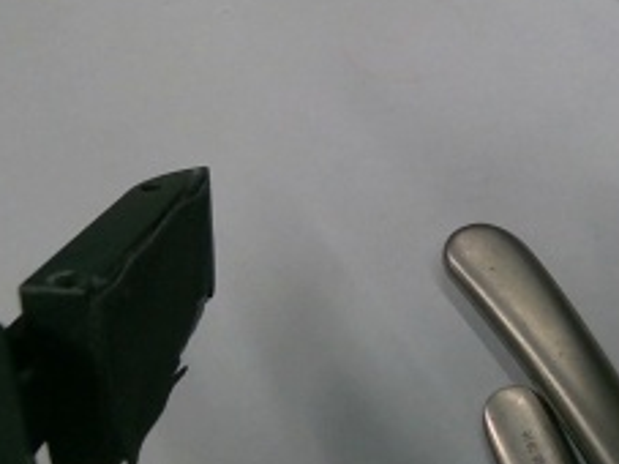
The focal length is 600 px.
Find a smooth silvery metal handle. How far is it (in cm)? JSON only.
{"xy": [497, 271], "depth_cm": 12.8}
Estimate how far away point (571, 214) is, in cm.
13.9
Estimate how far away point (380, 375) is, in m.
0.12
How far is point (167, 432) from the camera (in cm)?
11.6
